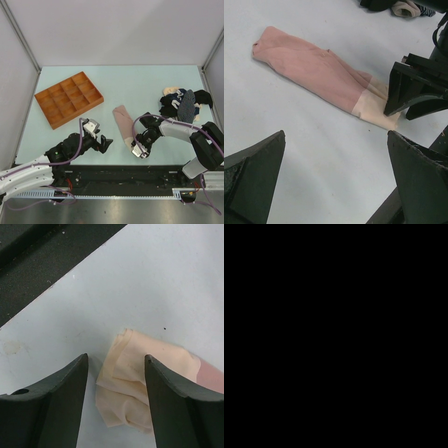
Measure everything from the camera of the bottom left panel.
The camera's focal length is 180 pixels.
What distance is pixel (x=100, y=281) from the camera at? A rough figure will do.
15 centimeters.
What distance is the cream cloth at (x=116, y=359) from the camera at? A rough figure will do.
15 centimeters.
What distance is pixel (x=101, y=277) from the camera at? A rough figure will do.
15 centimeters.
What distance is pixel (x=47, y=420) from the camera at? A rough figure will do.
6 centimeters.
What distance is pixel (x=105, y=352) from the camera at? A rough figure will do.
16 centimeters.
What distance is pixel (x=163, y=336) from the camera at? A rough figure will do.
17 centimeters.
